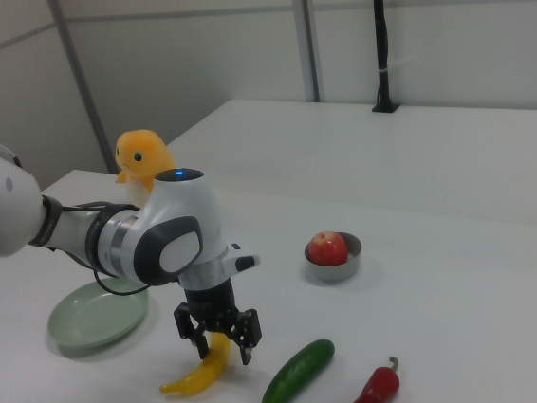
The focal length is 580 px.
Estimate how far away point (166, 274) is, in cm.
76.9
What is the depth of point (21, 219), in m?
0.58
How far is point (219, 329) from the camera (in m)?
0.93
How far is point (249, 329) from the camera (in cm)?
91.8
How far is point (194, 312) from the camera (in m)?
0.90
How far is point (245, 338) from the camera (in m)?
0.95
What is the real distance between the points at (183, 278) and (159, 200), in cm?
14.0
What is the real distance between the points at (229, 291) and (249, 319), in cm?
5.5
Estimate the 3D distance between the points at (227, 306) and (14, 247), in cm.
37.6
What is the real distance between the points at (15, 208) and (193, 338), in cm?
45.8
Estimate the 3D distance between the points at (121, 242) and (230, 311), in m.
0.23
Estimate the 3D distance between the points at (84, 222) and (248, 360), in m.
0.35
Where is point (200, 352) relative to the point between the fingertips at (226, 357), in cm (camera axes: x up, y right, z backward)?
1.0, -4.4, 0.2
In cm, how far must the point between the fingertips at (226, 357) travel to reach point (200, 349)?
4.6
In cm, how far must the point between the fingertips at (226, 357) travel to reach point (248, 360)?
4.7
